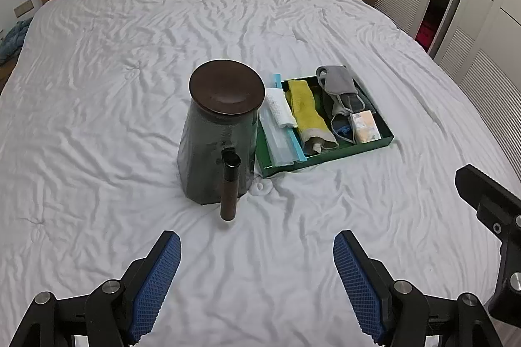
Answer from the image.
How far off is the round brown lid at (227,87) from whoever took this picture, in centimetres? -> 27.8 centimetres
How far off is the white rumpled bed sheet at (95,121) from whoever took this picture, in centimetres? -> 52.8 centimetres
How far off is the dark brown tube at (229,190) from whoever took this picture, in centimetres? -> 32.9 centimetres
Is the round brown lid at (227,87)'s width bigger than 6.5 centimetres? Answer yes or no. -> Yes
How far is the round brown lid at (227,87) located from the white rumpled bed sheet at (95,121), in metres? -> 0.435 metres
